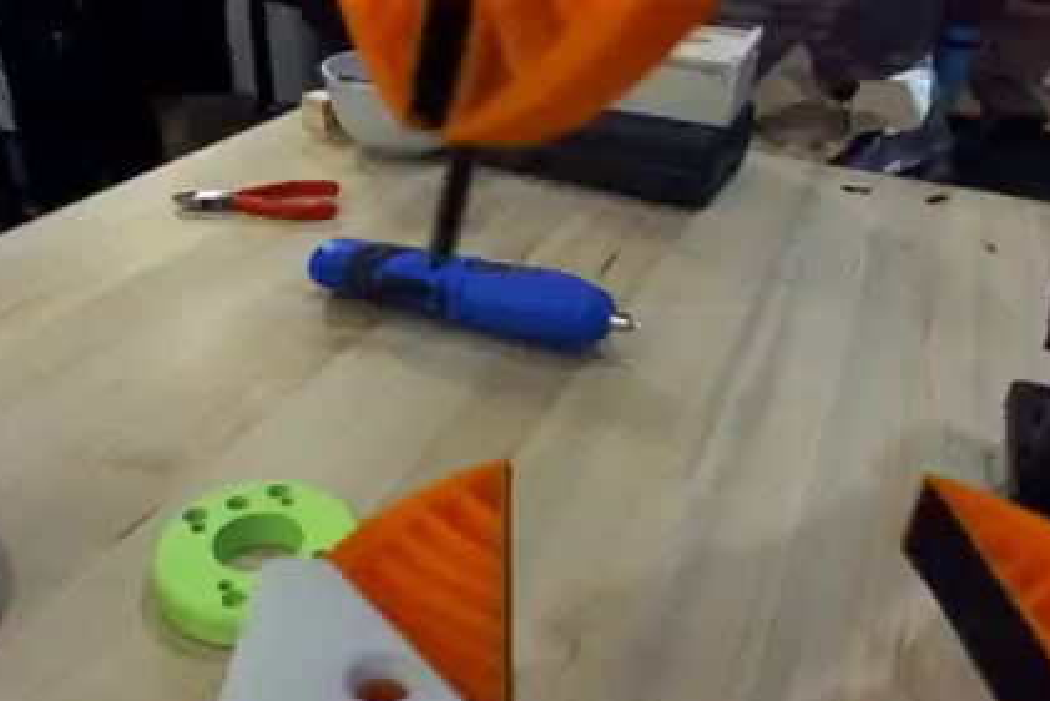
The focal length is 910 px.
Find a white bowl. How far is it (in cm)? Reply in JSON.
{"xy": [370, 125], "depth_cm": 82.0}
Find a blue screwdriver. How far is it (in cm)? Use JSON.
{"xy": [542, 308], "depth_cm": 55.0}
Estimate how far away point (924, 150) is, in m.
1.374
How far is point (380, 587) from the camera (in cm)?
15.7
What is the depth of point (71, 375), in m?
0.524
